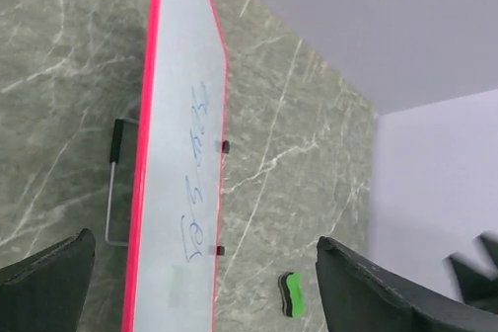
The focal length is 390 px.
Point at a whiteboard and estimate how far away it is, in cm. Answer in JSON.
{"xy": [172, 259], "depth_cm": 31.6}
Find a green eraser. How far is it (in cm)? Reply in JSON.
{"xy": [290, 284], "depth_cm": 65.1}
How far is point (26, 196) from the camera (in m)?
0.387
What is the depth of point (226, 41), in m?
0.608
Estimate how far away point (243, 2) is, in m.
0.643
